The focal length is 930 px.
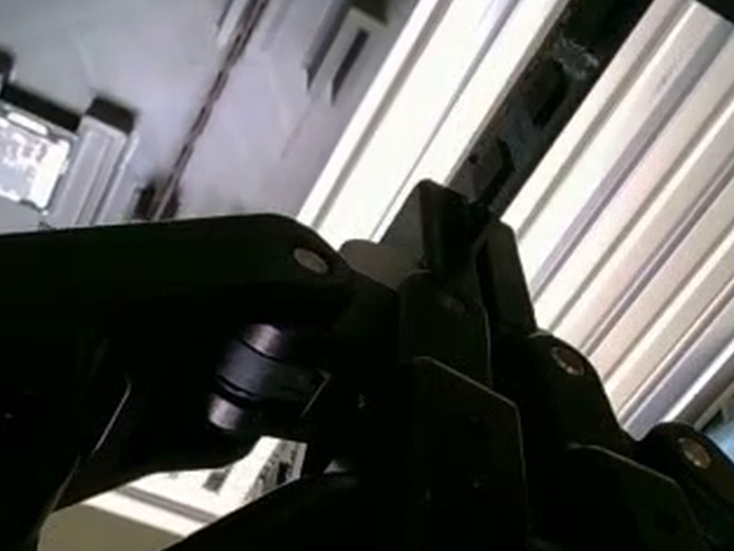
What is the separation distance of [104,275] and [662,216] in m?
0.332

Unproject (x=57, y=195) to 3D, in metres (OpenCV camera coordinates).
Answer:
(-0.118, -0.030, 0.359)

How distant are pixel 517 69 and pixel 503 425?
0.278 metres

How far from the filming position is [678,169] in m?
0.375

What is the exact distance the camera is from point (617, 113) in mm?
362

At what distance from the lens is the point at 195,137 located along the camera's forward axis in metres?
0.358

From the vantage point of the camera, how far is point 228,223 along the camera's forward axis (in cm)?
10.9

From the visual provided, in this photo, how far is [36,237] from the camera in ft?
0.301

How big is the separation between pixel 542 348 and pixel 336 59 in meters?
0.224

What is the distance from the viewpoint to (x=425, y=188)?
0.152 metres

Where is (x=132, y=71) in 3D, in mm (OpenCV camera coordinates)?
(-86, -75, 345)

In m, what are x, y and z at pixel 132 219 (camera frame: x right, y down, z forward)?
(-0.092, -0.022, 0.372)

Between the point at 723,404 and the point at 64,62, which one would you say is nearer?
the point at 64,62

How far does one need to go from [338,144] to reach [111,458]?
0.928ft

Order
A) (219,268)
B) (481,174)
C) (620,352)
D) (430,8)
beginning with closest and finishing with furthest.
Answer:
1. (219,268)
2. (481,174)
3. (430,8)
4. (620,352)

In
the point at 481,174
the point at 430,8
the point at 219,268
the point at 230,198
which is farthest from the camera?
the point at 230,198

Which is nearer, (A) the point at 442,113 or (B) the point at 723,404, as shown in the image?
(A) the point at 442,113

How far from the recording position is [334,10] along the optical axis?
33.4cm

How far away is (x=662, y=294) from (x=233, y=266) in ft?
1.110

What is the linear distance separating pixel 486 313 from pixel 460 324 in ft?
0.055

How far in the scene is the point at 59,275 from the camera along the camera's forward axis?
0.089 m

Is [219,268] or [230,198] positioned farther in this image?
[230,198]

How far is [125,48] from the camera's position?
34.0 cm
